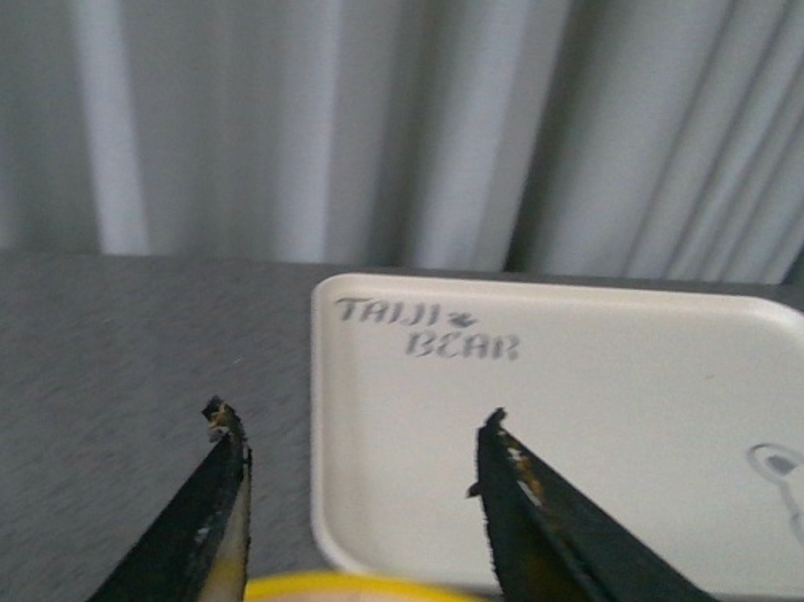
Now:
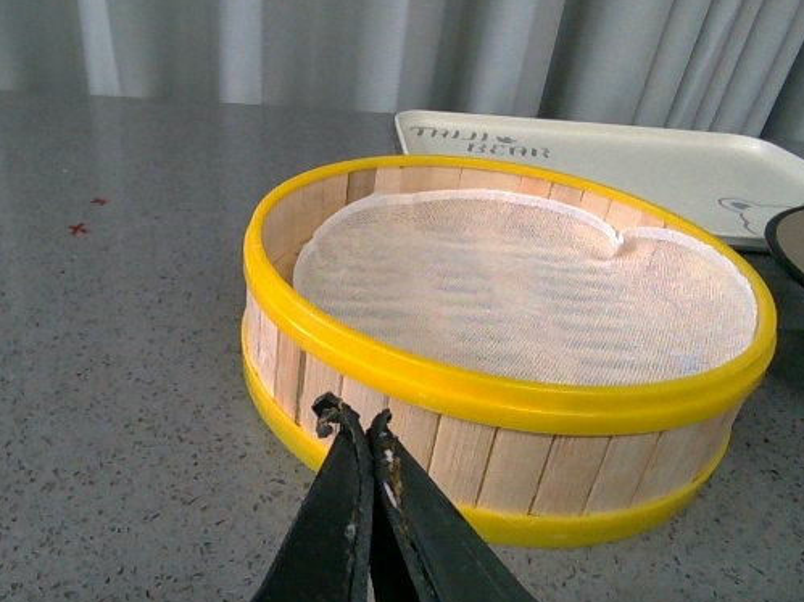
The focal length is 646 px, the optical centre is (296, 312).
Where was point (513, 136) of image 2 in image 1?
[472, 309]
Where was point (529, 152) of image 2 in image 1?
[491, 347]
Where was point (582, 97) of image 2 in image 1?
[561, 237]
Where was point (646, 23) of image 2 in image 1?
[644, 160]
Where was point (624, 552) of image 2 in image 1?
out of view
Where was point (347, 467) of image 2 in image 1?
on the gripper
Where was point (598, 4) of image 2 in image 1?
[580, 130]
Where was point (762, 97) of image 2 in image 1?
[790, 238]
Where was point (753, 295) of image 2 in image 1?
out of view
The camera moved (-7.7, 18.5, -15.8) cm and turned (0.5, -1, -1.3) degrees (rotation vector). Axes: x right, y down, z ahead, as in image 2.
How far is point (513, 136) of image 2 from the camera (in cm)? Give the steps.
Same point in image 1: (472, 309)
Lens distortion: small
Corrected for the turn = (472, 309) rotated by (-0.5, 1, 1.3) degrees = (484, 319)
Shift in y = 319 - 136 = 183 px
Pixels from centre = 319 - 312 = 7 px
Depth = (focal length * move down - pixels from centre * move ahead) / shift = (646 * 18.5 - 7 * (-15.8)) / 183 = (11951 - (-110.6)) / 183 = 12061.6 / 183 = 65.9 cm
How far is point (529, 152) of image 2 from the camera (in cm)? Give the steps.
Same point in image 1: (491, 347)
Lens distortion: small
Corrected for the turn = (491, 347) rotated by (-0.5, 1, 1.3) degrees = (503, 357)
Shift in y = 357 - 152 = 205 px
Pixels from centre = 357 - 312 = 45 px
Depth = (focal length * move down - pixels from centre * move ahead) / shift = (646 * 18.5 - 45 * (-15.8)) / 205 = (11951 - (-711)) / 205 = 12662 / 205 = 61.8 cm
